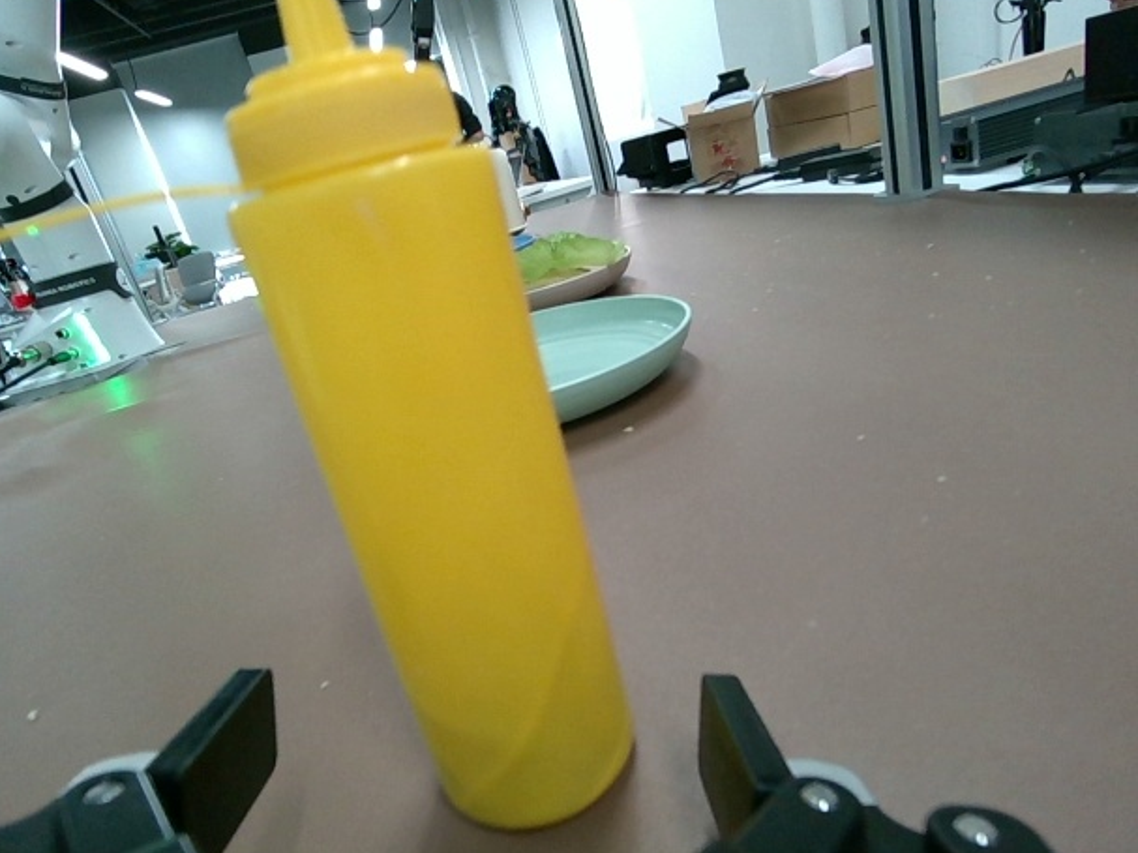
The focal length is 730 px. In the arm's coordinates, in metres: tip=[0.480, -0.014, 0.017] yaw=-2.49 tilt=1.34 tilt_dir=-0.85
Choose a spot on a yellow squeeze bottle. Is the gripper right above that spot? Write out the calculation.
Yellow squeeze bottle: pixel (417, 422)
Spot straight below the gripper: (495, 688)
Offset right in the picture ≈ 0.009 m (measured parallel to the ground, though from here the point appears left of the landing spot)
Offset up in the picture ≈ -0.021 m (measured parallel to the ground, though from here the point appears above the landing spot)
Picture right, in the arm's axes = (cos(yaw), sin(yaw)) = (cos(-2.49), sin(-2.49)) = (-0.795, -0.606)
Picture up, in the arm's axes = (-sin(yaw), cos(yaw)) = (0.606, -0.795)
Move = offset right * picture right + offset up * picture up = 0.009 * (-0.795, -0.606) + (-0.021) * (0.606, -0.795) = (-0.020, 0.011) m
Goal = tip + move = (0.480, -0.014) + (-0.020, 0.011) = (0.460, -0.003) m
Length of the move = sqrt((-0.020)^2 + 0.011^2) = 0.023 m
Lined up (within 0.02 m)? 0.023 >= 0.02, so no
